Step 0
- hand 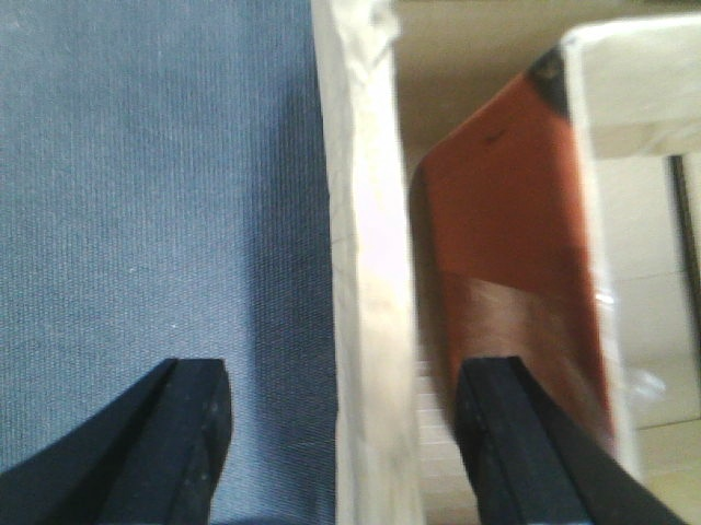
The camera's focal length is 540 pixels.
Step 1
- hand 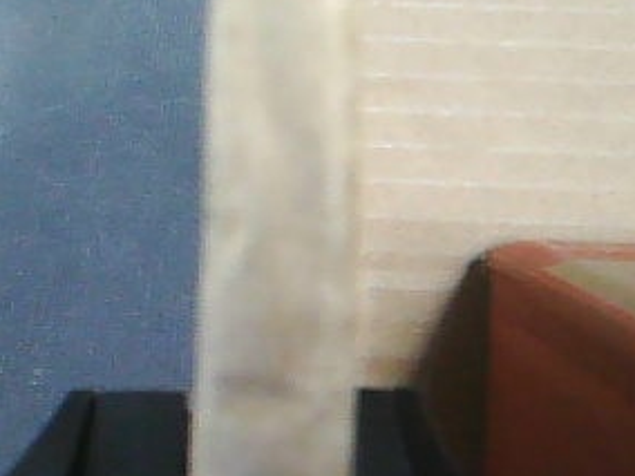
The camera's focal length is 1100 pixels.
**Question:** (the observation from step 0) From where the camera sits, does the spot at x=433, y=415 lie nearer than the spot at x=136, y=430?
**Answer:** no

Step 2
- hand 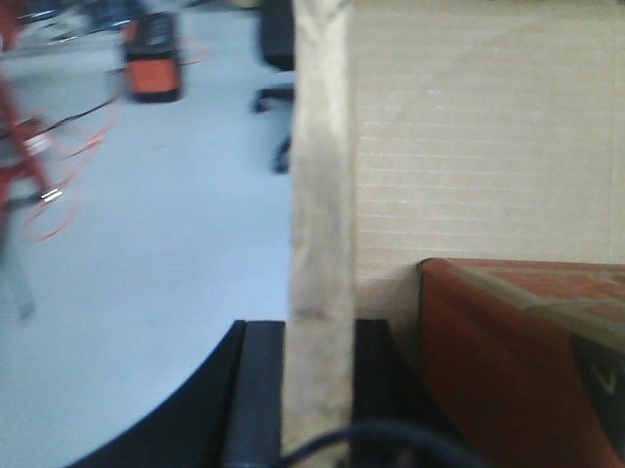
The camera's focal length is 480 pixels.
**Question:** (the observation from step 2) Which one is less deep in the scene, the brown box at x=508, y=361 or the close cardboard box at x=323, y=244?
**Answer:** the close cardboard box

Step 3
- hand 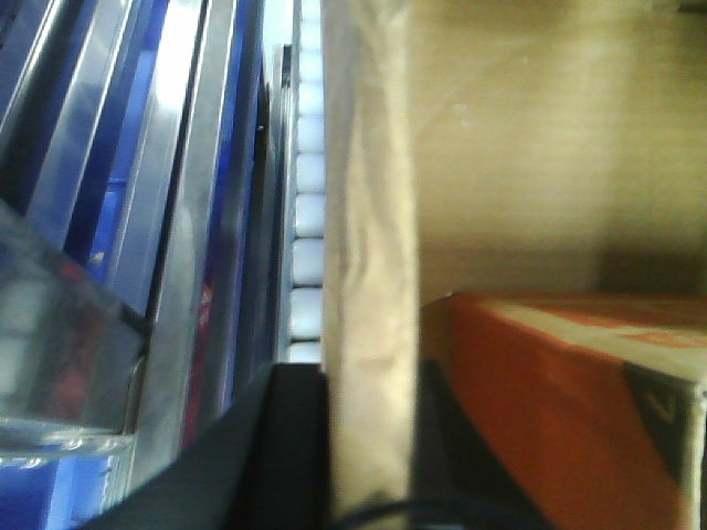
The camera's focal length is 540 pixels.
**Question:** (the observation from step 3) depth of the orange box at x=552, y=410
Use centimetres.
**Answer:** 18.2 cm

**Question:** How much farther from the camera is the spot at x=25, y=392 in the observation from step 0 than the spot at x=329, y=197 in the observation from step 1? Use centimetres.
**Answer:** 17.0 cm

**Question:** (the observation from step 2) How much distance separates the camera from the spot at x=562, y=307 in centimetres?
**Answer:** 15.8 cm

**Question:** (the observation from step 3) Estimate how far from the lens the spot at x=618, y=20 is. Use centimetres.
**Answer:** 27.0 cm

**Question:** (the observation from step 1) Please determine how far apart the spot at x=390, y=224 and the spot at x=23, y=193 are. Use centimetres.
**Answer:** 38.1 cm

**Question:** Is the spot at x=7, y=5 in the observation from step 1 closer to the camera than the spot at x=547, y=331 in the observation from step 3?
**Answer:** no

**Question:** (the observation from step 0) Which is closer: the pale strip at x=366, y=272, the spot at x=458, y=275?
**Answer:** the pale strip at x=366, y=272

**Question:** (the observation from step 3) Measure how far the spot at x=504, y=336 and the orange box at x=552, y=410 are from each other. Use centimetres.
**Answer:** 4.1 cm

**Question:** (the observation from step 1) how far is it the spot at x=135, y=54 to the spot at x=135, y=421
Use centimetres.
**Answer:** 56.3 cm

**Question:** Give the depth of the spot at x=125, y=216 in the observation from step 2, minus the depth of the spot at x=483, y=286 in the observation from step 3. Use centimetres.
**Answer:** 111.1 cm

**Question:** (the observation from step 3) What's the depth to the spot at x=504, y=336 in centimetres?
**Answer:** 21.8 cm

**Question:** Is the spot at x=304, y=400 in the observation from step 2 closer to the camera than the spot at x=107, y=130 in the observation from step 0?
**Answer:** yes

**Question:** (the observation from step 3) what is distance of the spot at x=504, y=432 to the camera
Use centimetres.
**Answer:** 22.3 cm

